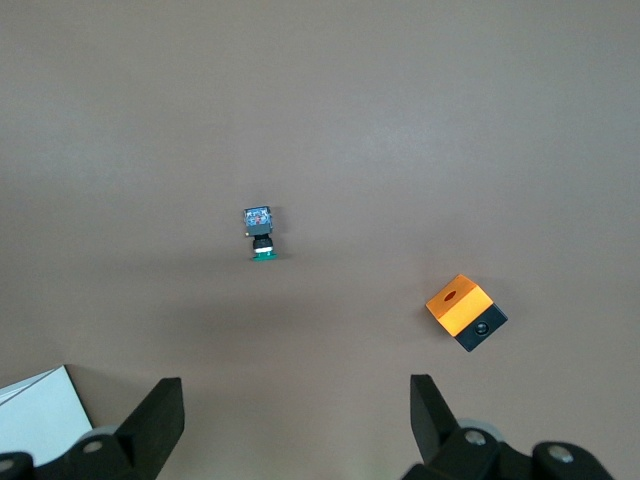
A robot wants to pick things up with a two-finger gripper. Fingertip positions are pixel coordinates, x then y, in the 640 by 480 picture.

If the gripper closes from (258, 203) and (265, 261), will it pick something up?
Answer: Yes

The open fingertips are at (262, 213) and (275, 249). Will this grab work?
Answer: No

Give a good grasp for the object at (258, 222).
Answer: [[243, 234], [280, 230]]

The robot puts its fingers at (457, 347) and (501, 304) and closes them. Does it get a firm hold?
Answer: Yes

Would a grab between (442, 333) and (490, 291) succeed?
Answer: Yes

